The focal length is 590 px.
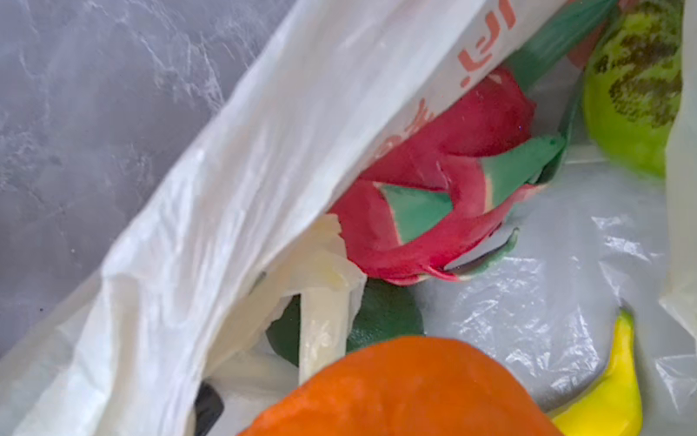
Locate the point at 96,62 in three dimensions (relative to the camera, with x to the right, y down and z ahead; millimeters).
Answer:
(-178, -105, 436)

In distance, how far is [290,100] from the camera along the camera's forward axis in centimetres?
9.3

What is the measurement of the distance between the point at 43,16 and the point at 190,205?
439 mm

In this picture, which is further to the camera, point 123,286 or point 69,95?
point 69,95

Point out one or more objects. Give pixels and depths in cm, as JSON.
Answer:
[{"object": "dragon fruit", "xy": [440, 187], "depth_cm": 23.2}, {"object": "bumpy green fruit", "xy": [633, 87], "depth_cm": 21.8}]

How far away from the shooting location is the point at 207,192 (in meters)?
0.095

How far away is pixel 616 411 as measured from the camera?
0.261 m

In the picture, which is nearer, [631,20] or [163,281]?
[163,281]

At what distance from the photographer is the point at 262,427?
86 mm

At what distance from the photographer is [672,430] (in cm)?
26.8

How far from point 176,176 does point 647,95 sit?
0.188m

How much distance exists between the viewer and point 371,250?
0.247 m

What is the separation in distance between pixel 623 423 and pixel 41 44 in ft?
1.504

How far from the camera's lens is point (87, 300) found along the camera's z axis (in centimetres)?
11.5

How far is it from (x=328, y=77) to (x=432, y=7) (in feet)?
0.064

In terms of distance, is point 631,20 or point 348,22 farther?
point 631,20

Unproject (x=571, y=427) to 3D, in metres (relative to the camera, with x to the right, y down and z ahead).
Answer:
(0.105, 0.092, 0.267)

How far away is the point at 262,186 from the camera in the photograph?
9.7cm
